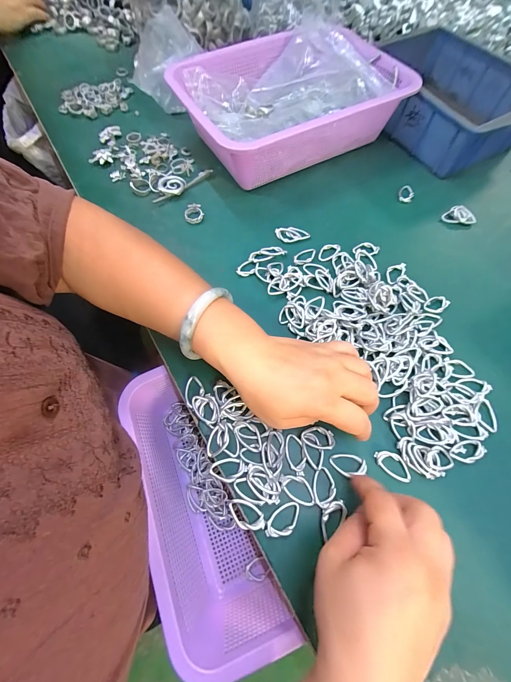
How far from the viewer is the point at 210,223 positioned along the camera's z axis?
14.64 inches

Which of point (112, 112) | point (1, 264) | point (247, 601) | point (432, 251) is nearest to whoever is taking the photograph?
point (1, 264)

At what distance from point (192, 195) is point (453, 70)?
1.583 feet

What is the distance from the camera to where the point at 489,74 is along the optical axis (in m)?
0.426

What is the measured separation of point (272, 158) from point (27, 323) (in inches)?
14.15

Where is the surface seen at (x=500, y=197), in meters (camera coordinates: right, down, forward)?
(0.351, -0.205, 0.391)

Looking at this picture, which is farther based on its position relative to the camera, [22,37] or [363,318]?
[22,37]

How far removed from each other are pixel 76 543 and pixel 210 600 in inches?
7.87

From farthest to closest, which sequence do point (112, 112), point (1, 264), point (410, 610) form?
point (112, 112) > point (1, 264) > point (410, 610)

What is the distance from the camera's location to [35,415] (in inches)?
6.87

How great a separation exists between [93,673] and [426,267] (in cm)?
44.4

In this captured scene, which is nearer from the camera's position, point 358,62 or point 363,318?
point 363,318

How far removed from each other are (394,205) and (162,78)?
0.411 m

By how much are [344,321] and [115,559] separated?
0.266 m

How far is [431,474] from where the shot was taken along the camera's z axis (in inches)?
9.32

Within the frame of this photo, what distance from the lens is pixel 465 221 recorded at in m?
0.362

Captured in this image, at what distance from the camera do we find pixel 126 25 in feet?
1.852

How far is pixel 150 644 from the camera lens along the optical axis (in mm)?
744

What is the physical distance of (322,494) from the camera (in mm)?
235

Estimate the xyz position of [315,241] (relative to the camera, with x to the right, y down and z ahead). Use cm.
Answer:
(7.8, -12.9, 35.4)

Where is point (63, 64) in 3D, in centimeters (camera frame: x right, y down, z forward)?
(-37.6, -54.3, 53.6)

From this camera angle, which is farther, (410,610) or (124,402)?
(124,402)

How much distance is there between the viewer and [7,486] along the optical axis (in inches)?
5.92
